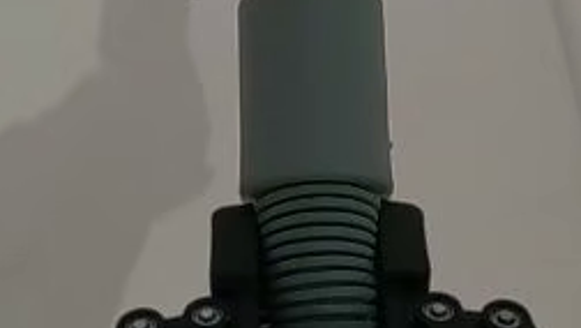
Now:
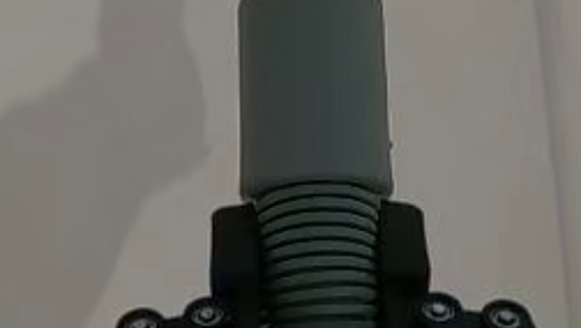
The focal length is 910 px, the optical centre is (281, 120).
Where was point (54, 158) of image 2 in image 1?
out of view
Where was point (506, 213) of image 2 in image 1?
[488, 21]
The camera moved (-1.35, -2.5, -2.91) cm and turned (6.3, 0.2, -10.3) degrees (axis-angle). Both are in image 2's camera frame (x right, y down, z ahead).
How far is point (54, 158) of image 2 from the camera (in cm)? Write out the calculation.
Match in image 1: out of view, so can't triangulate
Estimated depth ≈ 25.6 cm
